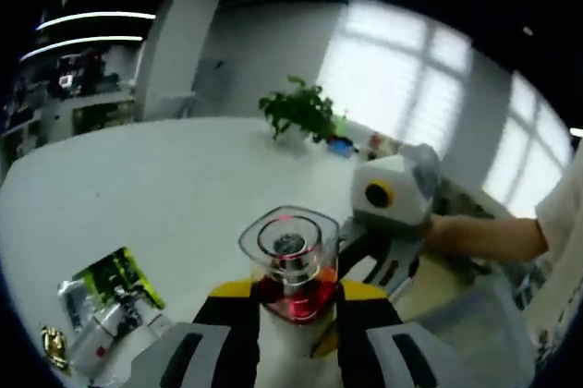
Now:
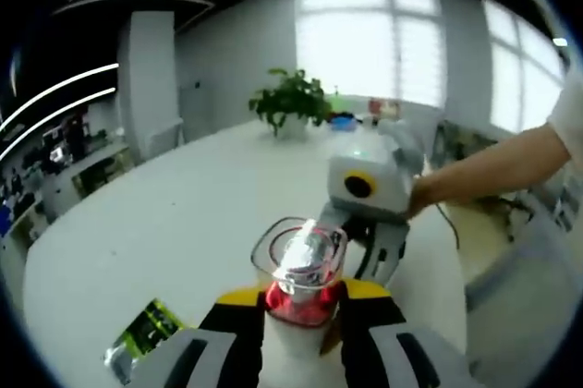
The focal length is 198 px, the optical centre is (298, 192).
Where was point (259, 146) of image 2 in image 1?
[257, 144]
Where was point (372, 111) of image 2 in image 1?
[371, 145]
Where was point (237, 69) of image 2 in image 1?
[261, 65]
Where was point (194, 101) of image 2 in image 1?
[210, 80]
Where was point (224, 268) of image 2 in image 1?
[196, 239]
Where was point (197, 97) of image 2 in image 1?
[214, 77]
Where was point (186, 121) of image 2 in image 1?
[197, 96]
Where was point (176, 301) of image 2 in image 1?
[145, 257]
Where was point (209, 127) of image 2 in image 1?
[215, 109]
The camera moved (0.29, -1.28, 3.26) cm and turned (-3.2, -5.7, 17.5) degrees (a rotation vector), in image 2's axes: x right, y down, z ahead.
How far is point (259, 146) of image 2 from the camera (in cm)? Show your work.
Match in image 1: (257, 144)
Lens distortion: small
Corrected for the turn = (257, 144) rotated by (3.2, 5.7, -17.5) degrees = (262, 145)
Parallax in x = 262 - 259 = 3 px, too small to triangulate
Depth by eye ≈ 83.0 cm
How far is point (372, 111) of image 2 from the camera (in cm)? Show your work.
Match in image 1: (371, 145)
Lens distortion: too large to triangulate
Depth by eye ≈ 115.9 cm
